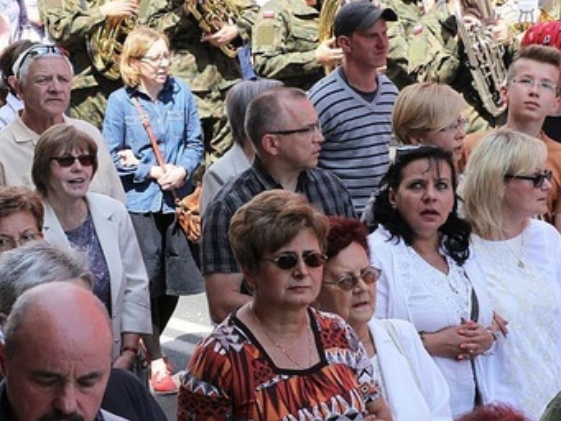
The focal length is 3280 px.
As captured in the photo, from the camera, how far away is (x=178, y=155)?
15376mm

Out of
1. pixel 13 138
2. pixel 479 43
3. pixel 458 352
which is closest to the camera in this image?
pixel 458 352

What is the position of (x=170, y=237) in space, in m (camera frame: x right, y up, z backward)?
(-0.52, -0.13, -15.42)

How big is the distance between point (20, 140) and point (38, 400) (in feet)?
22.0

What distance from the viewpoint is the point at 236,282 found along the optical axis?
34.8 feet

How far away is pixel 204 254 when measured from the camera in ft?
35.2

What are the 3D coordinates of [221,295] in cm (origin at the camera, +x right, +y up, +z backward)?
(-19, -27, -1058)

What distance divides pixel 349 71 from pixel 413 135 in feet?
6.23

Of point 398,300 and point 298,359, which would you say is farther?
point 398,300

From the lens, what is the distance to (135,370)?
11390 mm

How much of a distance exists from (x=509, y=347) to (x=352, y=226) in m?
0.94

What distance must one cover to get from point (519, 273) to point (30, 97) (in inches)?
130

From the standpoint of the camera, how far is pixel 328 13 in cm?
1794

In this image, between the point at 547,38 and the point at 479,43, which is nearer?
the point at 547,38

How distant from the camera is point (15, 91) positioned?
14.0 meters

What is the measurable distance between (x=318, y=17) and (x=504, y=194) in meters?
7.66

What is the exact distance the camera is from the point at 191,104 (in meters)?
15.7

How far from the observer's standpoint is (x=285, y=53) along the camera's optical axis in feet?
58.1

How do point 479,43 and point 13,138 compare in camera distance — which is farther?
point 479,43

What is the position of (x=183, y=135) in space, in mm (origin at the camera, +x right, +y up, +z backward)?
(-458, 353, -15479)

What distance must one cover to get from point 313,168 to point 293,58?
5.93m

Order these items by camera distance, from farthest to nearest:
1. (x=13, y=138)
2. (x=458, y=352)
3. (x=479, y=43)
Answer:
(x=479, y=43) → (x=13, y=138) → (x=458, y=352)

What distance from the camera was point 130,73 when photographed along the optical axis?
49.9ft
